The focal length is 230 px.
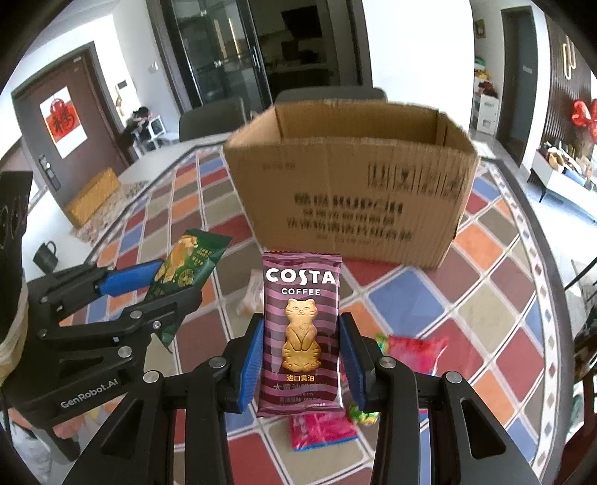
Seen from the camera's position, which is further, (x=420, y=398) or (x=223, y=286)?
(x=223, y=286)

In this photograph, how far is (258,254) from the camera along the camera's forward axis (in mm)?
303

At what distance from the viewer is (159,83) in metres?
1.26

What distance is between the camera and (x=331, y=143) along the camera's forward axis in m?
0.16

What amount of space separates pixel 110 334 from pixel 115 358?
1.9 centimetres

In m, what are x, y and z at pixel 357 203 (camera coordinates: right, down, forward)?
(0.050, -0.048, 0.199)

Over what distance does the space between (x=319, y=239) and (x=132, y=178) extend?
862 mm

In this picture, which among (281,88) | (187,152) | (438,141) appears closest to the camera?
(438,141)

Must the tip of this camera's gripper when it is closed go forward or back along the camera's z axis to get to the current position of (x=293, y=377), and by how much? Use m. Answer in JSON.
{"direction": "back", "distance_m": 0.028}

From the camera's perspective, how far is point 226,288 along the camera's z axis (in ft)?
0.91

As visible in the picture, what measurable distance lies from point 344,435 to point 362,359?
0.441 feet

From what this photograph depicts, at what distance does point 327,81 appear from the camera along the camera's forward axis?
8.204ft

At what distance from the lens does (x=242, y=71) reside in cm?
121.4

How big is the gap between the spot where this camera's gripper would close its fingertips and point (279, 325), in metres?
0.02

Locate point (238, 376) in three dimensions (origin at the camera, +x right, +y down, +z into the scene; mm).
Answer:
(-21, 40, 69)

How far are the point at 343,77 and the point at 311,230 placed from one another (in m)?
1.49

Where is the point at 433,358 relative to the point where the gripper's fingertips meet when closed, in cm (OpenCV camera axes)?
(10.9, 4.8, 2.6)

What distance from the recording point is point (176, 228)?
1.250 ft

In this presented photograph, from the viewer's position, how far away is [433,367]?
0.496ft

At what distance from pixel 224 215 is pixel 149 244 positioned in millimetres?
165

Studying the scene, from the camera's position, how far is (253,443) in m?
0.16

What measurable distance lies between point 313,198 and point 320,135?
14.3cm

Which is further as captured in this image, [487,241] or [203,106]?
[203,106]

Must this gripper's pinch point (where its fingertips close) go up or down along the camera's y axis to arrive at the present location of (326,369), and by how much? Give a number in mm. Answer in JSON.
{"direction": "down", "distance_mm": 19}

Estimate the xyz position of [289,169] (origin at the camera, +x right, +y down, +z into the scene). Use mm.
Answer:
(-11, -76, 190)

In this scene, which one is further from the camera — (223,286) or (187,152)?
(187,152)

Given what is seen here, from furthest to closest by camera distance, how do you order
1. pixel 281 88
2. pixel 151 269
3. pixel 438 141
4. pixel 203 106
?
pixel 281 88
pixel 203 106
pixel 438 141
pixel 151 269
